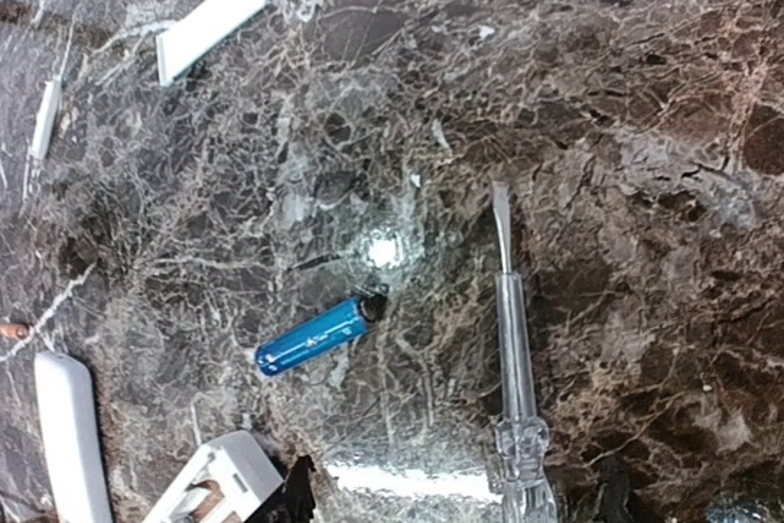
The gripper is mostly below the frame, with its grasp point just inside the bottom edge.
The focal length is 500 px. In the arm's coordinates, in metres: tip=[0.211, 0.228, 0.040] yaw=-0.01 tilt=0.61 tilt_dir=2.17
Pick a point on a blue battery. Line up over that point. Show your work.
Blue battery: pixel (348, 321)
Spot straight below the gripper: (493, 457)
Gap right in the picture ≈ -0.036 m
Gap up in the picture ≈ 0.036 m
Picture right, in the arm's axes = (cos(yaw), sin(yaw)) = (cos(-0.01), sin(-0.01)) = (1.000, -0.010)
Picture up, in the arm's axes = (-sin(yaw), cos(yaw)) = (0.010, 1.000)
Move = gap right × picture right + gap up × picture up = -0.036 × (1.000, -0.010) + 0.036 × (0.010, 1.000) = (-0.036, 0.036) m
Goal = tip + move = (0.211, 0.228) + (-0.036, 0.036) = (0.175, 0.264) m
Distance to move = √((-0.036)² + 0.036²) = 0.051 m
Lined up already (within 0.02 m)? 0.051 ≥ 0.02, so no
